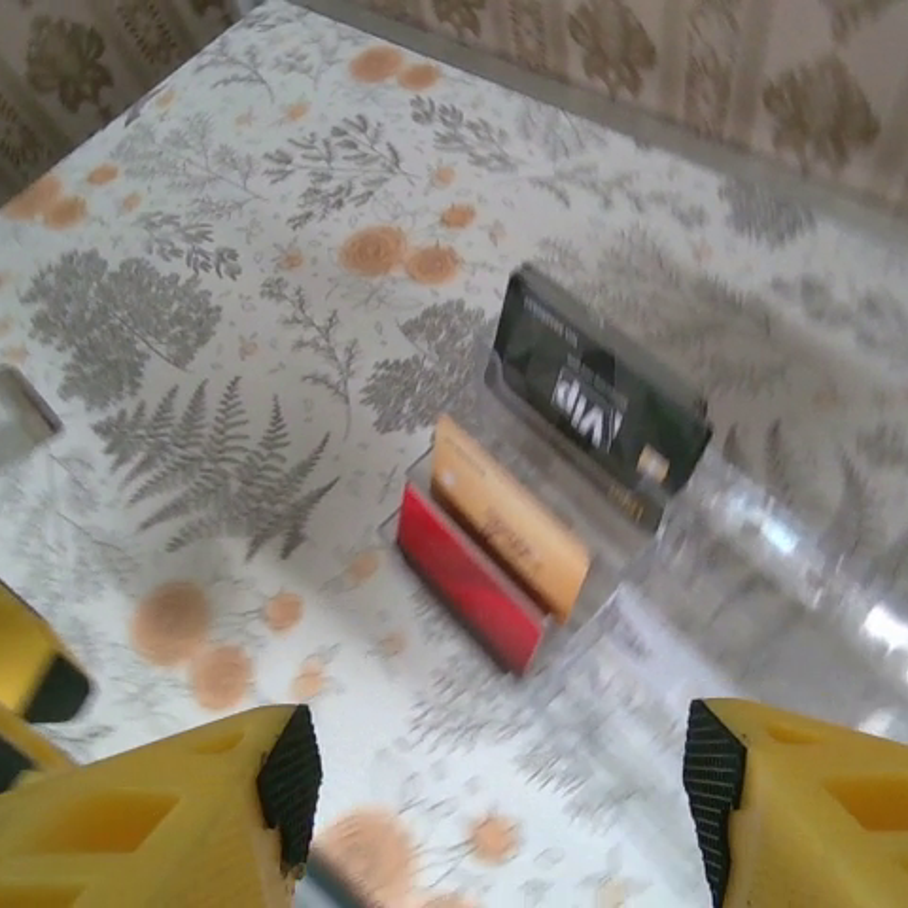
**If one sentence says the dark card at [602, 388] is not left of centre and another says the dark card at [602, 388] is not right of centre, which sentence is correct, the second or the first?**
The first

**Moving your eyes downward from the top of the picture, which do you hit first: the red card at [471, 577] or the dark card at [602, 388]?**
The dark card

